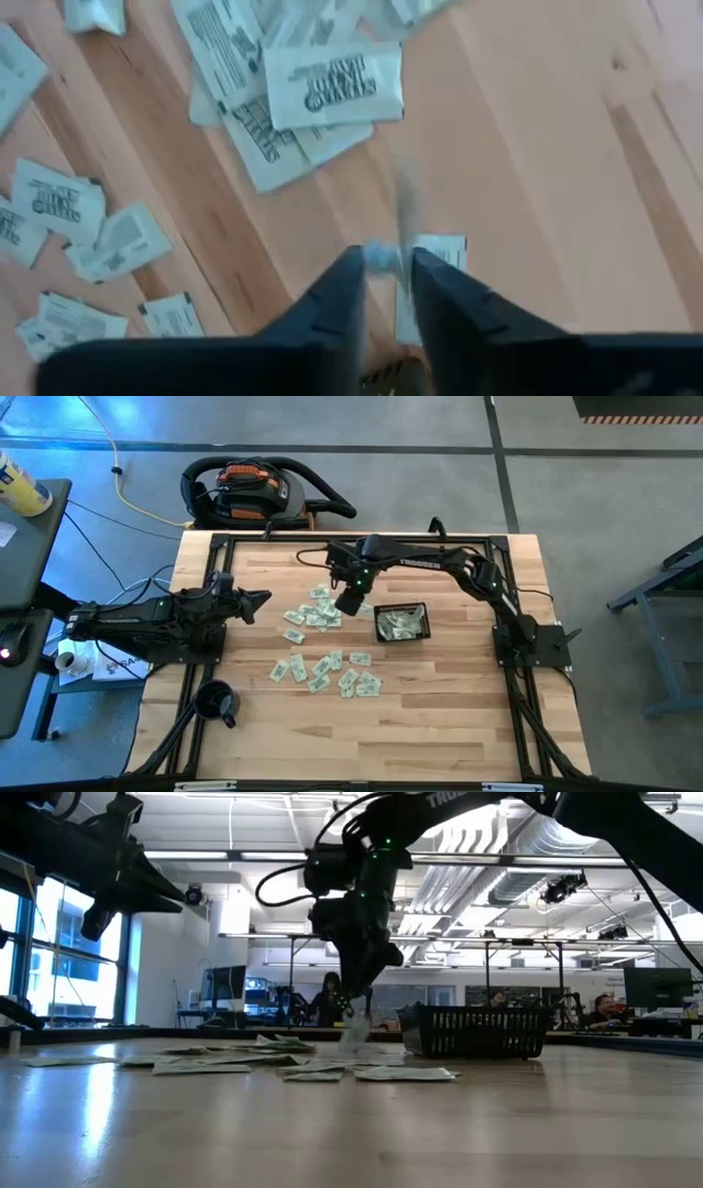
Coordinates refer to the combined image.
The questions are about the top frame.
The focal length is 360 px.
How far forward must the end effector still travel before its fingertips come level with the blurred sachet near (408, 209) in mm? Leave out the unit. Answer: 69
Does the blurred sachet near (408, 209) lie left or right of the jaws? Answer: right
